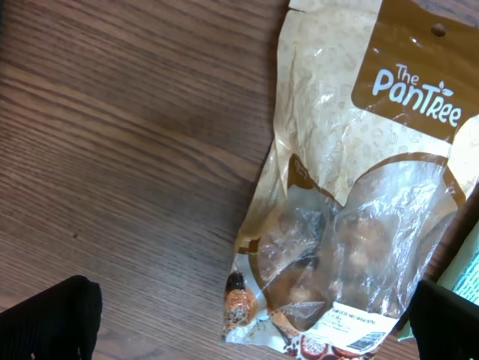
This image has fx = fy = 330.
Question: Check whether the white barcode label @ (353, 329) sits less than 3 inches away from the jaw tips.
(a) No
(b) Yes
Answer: (a) No

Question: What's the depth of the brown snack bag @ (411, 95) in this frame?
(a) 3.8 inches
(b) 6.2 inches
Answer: (b) 6.2 inches

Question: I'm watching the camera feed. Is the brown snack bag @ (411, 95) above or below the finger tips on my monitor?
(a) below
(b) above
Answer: (b) above

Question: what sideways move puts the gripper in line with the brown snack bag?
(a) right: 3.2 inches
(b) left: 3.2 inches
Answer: (a) right: 3.2 inches

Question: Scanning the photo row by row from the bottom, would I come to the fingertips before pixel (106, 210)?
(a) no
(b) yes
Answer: (b) yes

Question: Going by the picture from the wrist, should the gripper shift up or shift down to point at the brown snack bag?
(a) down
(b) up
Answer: (b) up

